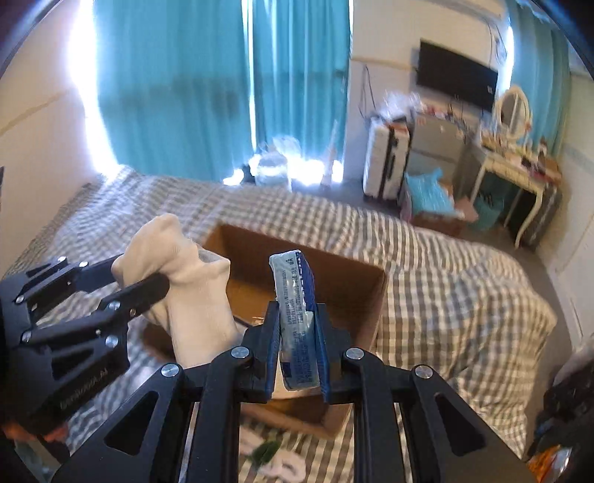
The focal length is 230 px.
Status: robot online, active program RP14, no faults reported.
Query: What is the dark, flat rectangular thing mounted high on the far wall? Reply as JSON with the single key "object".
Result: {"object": "television"}
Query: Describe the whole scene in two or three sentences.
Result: Black grippers hold a pale cloth and a blue-and-white packet near an open brown box on a bed with a checked cover. Behind the bed are teal curtains with bright light coming in around them. On the far side of the room are a suitcase, a wall-mounted television and a dressing table with a mirror.
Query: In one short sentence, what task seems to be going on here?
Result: Grippers seem to be moving items into or out of a brown box on a bed.
Query: Need depth of point (417, 249) from the camera. No need to be exact.
Result: 0.41 m
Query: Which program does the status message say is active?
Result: Program RP14
Query: Please compare point (108, 178) and point (225, 129) and say which is nearer to the camera.
Result: point (108, 178)
Query: Need to know how much deeper point (254, 256) is than the blue-and-white plastic tissue pack seen at (295, 297). No need to be exact.
Result: 0.17 m
Query: the depth at point (122, 329)? No need to be exact.
Result: 0.09 m
